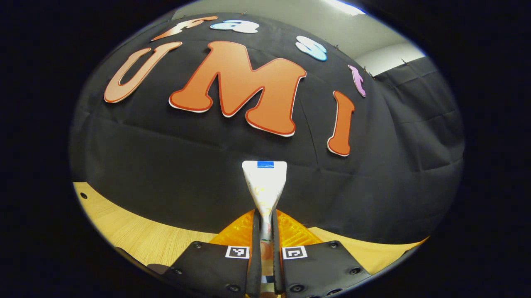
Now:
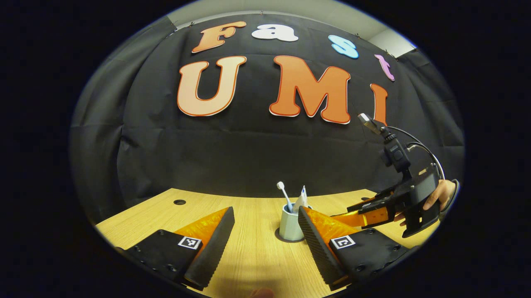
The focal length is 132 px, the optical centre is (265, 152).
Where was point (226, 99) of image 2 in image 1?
[134, 84]
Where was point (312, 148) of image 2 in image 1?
[222, 168]
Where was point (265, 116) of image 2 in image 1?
[161, 108]
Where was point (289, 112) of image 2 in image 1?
[194, 106]
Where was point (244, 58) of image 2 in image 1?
[179, 43]
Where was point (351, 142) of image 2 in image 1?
[294, 166]
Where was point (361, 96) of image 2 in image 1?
[317, 102]
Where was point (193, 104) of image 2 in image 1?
[112, 89]
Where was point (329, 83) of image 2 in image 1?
[270, 75]
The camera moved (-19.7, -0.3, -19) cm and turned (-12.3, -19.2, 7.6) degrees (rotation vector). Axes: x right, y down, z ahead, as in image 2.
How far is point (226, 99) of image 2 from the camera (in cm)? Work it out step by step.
Same point in image 1: (134, 84)
Lens distortion: too large to triangulate
Depth ≈ 44.9 cm
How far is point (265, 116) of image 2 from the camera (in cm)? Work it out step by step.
Same point in image 1: (161, 108)
Lens distortion: too large to triangulate
Depth ≈ 48.8 cm
